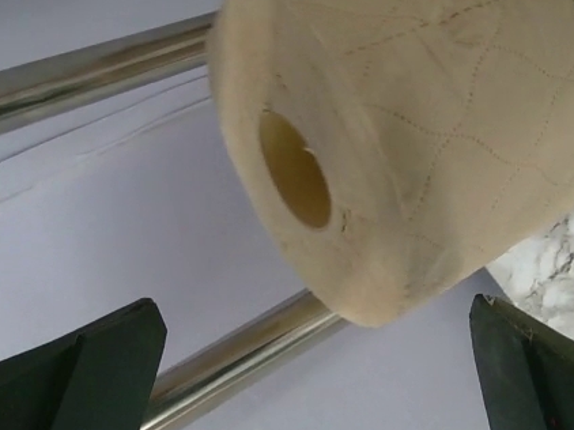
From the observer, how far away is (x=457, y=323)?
0.390 meters

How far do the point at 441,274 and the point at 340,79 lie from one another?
0.199 feet

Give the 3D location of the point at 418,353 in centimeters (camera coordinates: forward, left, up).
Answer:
(37.4, -9.5, -10.0)

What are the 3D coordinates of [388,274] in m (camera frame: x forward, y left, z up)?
(0.147, -0.028, -0.017)

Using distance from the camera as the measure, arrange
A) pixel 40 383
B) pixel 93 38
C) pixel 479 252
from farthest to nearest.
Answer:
pixel 93 38, pixel 479 252, pixel 40 383

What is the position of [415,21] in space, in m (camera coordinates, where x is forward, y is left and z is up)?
(0.132, -0.032, 0.048)

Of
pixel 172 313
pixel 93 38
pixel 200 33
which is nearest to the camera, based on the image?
pixel 200 33

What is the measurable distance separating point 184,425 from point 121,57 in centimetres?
17.6

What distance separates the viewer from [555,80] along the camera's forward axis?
0.145m

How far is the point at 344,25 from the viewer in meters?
0.129

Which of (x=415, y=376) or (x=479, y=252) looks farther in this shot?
(x=415, y=376)

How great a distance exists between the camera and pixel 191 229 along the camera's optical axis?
0.391 m

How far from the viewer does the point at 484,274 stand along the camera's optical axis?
39.2 cm

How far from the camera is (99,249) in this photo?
0.373 m

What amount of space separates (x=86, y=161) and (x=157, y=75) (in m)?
0.139

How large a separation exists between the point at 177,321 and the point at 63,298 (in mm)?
73

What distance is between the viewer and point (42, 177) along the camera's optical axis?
383mm

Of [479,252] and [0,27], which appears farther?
[0,27]

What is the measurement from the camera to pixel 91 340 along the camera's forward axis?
11.1 cm

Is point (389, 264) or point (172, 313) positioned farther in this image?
point (172, 313)

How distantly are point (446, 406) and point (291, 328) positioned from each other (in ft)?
0.656

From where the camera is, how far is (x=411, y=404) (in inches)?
14.00

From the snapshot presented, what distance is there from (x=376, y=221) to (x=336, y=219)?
2.2 centimetres
